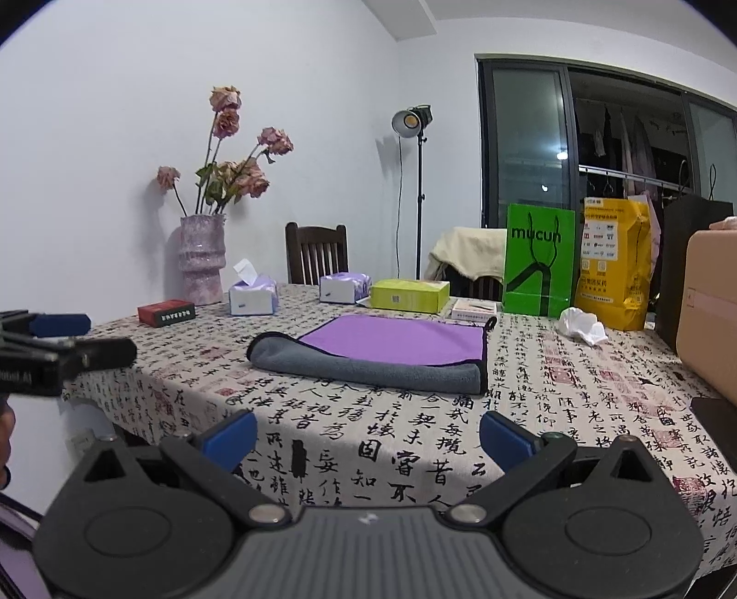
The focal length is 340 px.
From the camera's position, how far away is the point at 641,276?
620mm

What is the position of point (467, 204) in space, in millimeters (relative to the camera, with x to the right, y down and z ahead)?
(630, -832, 2068)

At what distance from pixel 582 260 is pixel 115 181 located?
3.791 feet

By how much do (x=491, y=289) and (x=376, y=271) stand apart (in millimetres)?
711

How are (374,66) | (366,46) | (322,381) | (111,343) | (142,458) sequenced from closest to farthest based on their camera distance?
(142,458) → (111,343) → (322,381) → (366,46) → (374,66)

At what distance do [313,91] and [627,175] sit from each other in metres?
2.78

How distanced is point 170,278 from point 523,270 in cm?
92.1

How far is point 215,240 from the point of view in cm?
79.9

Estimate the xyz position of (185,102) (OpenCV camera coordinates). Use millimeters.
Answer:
(-532, -658, 713)

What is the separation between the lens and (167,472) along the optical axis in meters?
0.07

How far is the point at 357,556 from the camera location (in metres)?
0.04

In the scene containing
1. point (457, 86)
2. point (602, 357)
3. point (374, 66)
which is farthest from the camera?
point (457, 86)

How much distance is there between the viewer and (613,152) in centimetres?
235.3

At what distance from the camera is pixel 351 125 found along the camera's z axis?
1.57m

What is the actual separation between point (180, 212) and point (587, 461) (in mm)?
1011

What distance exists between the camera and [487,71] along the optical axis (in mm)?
1810

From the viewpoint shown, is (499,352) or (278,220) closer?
(499,352)

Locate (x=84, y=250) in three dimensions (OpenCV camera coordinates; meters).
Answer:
(-0.656, -0.187, 0.563)

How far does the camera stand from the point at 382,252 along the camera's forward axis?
2082 mm

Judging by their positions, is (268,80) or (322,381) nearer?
(322,381)

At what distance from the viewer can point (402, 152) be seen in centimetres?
194.4

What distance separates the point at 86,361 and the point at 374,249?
191.8 cm
